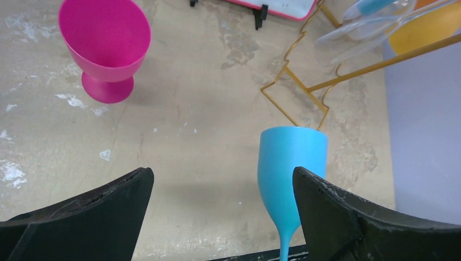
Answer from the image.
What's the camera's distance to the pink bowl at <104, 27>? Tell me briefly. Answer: About 275 millimetres from the camera.
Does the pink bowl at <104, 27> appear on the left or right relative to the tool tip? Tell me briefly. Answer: Left, as far as I can tell.
